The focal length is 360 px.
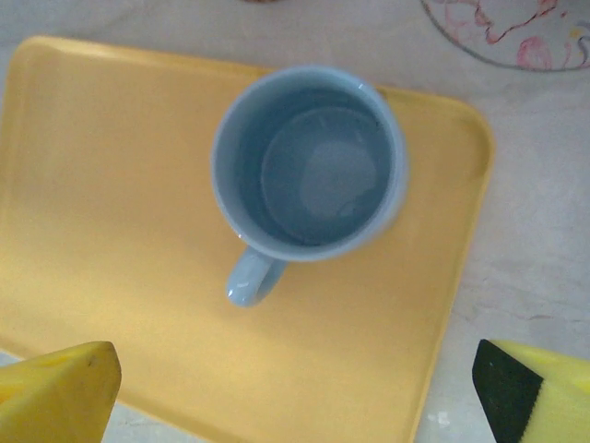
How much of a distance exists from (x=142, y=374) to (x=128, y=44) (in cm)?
26.5

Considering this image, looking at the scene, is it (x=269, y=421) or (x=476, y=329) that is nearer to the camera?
(x=476, y=329)

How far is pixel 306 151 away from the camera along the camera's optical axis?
24.7cm

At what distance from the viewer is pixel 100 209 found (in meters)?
0.296

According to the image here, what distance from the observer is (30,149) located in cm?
31.2

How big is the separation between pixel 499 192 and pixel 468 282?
0.059 m

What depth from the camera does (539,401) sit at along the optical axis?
7.0cm

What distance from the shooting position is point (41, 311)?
31.3 centimetres

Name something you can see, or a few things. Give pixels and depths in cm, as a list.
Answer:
- blue cup (309, 161): 24.7 cm

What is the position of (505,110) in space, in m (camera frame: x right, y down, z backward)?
(0.133, -0.069, -0.221)

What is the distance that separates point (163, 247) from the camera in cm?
28.2

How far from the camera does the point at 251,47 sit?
10.32 inches

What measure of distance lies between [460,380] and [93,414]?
222 millimetres

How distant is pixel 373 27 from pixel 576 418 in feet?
0.795

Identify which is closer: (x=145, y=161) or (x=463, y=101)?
(x=463, y=101)

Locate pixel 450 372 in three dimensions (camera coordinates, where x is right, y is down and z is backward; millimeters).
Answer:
(103, 97, -232)

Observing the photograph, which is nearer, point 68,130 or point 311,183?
point 311,183

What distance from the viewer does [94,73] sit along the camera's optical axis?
0.293 m
